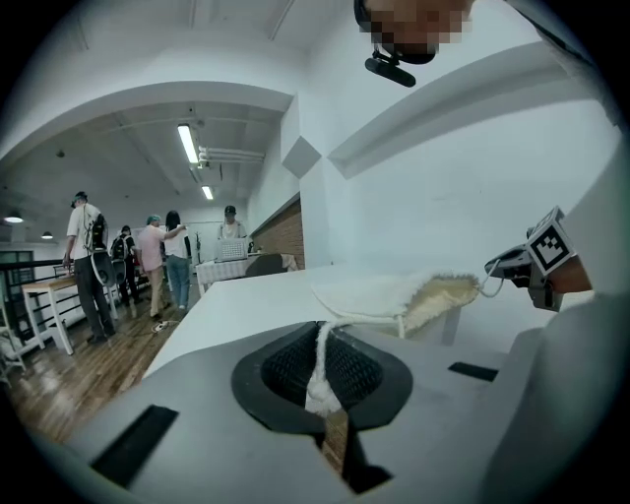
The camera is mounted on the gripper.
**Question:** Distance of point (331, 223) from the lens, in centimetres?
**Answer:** 92.0 cm

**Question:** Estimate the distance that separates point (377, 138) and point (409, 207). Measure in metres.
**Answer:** 0.477 m

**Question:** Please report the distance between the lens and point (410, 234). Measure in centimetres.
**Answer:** 66.3 cm

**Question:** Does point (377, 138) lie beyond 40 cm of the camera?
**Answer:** yep

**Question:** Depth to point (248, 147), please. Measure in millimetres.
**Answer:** 2826 mm

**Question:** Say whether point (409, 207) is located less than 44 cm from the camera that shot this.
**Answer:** nope

